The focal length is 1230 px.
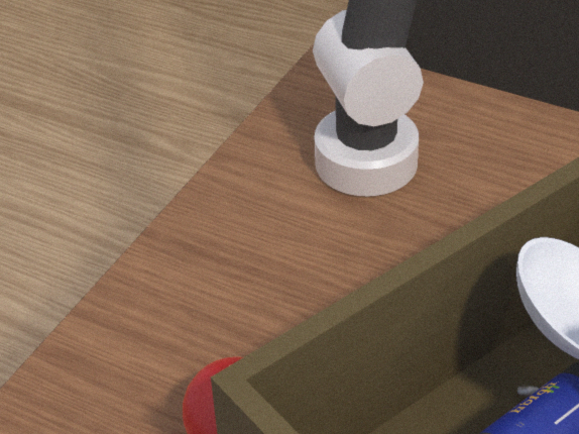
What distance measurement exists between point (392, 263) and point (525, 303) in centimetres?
21.0

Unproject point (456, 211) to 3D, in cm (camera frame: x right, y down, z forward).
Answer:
(12.7, -0.4, 92.9)

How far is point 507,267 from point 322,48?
234 millimetres

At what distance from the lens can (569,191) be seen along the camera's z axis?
77.3cm

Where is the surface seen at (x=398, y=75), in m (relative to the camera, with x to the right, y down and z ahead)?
(0.079, -0.102, 0.879)

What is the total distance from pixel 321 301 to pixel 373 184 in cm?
11.5

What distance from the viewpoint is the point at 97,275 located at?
188.5 cm

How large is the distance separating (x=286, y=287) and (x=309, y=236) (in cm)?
5.4

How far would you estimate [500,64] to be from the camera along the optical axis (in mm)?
1219

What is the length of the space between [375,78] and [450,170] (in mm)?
128

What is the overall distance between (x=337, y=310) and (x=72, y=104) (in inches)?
62.78

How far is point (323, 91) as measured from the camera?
104.9 centimetres

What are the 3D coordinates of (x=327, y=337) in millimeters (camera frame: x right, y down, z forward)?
(21, 67, 687)

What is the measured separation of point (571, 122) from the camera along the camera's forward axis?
1004 millimetres

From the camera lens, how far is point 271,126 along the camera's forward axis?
1.01m

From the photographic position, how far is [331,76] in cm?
89.5

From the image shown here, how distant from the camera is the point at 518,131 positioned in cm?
99.8

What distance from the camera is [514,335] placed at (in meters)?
0.83
